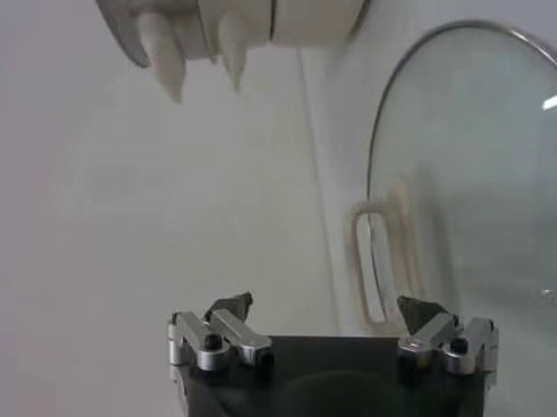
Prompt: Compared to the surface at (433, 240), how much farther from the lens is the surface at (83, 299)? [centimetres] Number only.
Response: 34.2

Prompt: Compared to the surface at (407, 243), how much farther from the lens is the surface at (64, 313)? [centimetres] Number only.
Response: 31.7

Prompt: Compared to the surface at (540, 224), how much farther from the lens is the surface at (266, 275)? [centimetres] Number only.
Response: 46.2

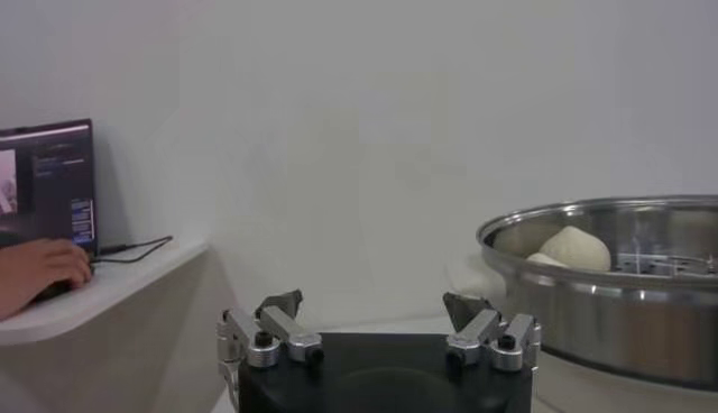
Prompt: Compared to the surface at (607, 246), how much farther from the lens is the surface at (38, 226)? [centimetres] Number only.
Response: 22.7

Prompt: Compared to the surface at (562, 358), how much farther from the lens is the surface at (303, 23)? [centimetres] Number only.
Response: 35.8

